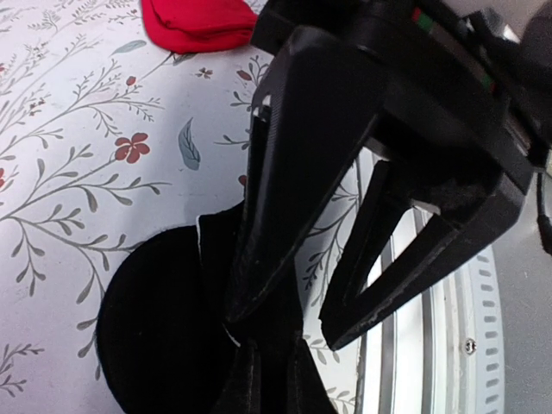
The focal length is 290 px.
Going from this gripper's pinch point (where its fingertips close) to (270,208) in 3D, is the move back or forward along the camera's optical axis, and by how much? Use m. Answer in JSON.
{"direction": "back", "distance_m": 0.030}

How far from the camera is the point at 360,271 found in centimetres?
10.5

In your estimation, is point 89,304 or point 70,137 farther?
point 70,137

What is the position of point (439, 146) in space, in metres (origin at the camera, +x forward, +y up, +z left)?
(0.072, 0.016, -0.046)

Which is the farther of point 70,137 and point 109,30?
point 109,30

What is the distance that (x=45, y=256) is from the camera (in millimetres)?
92

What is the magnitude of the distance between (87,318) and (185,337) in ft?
0.126

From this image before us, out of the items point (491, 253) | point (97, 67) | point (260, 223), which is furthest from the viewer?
point (491, 253)

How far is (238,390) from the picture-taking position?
6.2 cm

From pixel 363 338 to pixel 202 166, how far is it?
0.110 meters

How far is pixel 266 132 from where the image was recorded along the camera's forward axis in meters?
0.098

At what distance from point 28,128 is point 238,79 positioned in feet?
0.410

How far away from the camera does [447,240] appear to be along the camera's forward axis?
7.1cm

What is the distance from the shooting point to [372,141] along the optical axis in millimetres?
107

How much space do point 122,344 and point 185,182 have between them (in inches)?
2.90

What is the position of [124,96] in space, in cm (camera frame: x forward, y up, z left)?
(13.8, 5.8, 8.0)

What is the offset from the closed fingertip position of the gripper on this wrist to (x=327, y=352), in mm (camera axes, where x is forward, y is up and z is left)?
(20, -12, -23)

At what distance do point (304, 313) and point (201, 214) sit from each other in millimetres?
61

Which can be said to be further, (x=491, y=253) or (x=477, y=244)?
(x=491, y=253)

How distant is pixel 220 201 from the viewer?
0.425ft

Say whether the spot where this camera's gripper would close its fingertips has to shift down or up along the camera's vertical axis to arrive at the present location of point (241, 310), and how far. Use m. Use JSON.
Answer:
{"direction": "up", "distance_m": 0.022}

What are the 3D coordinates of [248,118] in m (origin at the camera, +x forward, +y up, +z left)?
(0.158, 0.047, 0.014)

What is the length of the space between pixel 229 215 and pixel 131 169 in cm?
5.0

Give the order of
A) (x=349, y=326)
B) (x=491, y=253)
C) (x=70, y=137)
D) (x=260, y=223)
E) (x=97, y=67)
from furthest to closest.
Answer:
(x=491, y=253)
(x=97, y=67)
(x=70, y=137)
(x=349, y=326)
(x=260, y=223)

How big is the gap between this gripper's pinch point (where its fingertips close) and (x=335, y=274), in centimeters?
3.9

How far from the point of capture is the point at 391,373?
11.8cm

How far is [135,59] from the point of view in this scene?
0.152m
